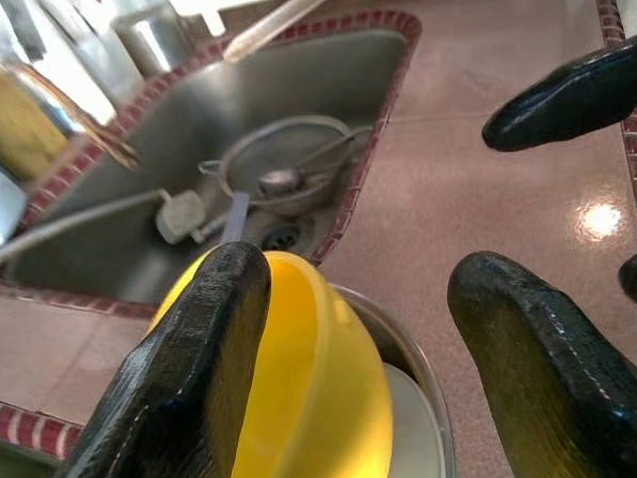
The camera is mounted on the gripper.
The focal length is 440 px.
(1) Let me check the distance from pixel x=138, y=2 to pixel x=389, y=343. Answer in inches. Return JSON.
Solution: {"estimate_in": 23}
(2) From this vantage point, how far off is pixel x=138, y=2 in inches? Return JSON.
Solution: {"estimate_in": 22}
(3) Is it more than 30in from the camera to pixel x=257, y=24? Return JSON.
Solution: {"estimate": false}
